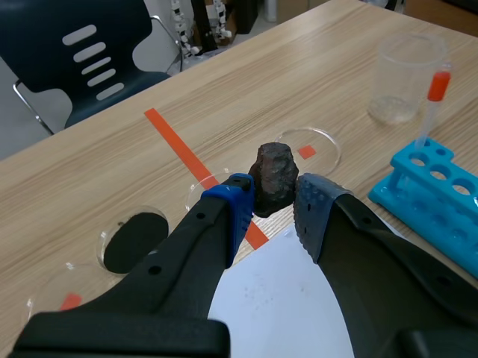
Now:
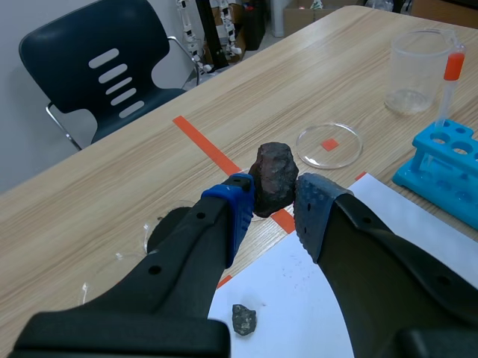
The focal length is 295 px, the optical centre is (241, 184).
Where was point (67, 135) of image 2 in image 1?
[37, 117]
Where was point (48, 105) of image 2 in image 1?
[16, 83]
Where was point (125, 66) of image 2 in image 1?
[103, 44]
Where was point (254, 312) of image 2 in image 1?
hidden
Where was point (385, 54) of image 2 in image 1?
[373, 55]
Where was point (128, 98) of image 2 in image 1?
[106, 79]
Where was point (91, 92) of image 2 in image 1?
[65, 70]
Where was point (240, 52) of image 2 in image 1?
[230, 35]
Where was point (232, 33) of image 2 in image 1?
[223, 14]
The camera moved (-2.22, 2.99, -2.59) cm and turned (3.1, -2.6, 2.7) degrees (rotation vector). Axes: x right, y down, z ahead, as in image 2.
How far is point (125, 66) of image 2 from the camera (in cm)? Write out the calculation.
In image 1: (103, 44)
Lens distortion: small
With the camera's turn undone = (103, 44) rotated by (-3.1, 2.6, -2.7) degrees = (116, 72)
Shift in x = 116 − 125 = -9 px, too small to triangulate
Depth by eye ≈ 102.4 cm
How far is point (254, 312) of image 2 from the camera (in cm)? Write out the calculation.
In image 1: hidden, so can't triangulate
Depth by eye ≈ 28.4 cm
